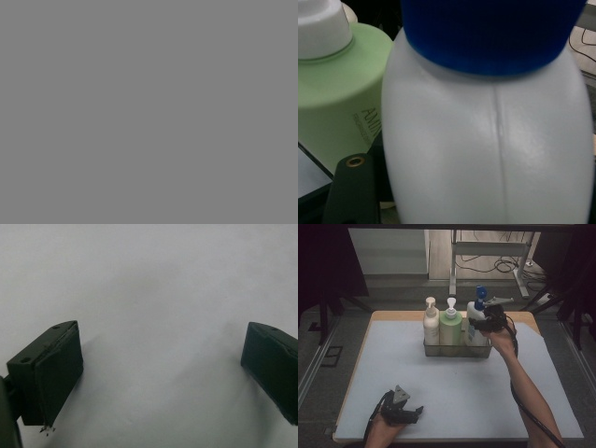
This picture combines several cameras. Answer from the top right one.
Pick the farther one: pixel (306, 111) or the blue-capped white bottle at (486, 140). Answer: Pixel (306, 111)
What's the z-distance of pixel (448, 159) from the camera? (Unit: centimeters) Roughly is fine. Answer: 6 centimeters
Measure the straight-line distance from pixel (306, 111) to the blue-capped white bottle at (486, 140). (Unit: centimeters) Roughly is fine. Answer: 9 centimeters
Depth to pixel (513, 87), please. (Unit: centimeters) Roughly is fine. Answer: 7 centimeters
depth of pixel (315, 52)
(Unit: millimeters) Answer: 98 millimeters
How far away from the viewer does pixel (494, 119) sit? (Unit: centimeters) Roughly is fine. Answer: 6 centimeters
